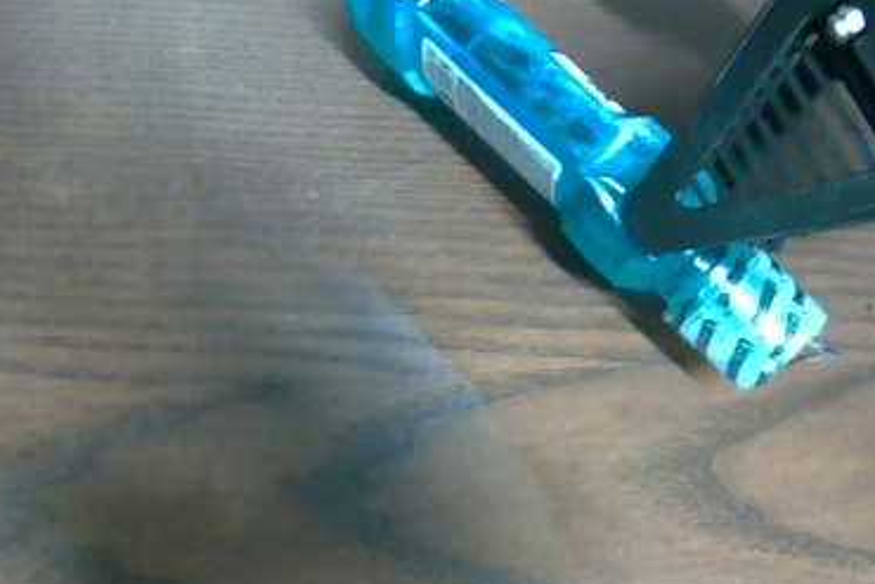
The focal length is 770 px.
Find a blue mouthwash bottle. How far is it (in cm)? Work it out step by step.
Position in the image: (471, 57)
Opposite edges: (538, 193), (621, 108)
Size in pixels = √((621 − 538)² + (193 − 108)²) = 119 px
Real size ≈ 3.2 cm
Depth = focal length × real size ÷ size in pixels = 770 × 3.2 ÷ 119 = 20.7 cm
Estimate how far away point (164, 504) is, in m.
0.210
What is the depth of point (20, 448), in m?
0.208
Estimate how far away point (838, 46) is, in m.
0.154
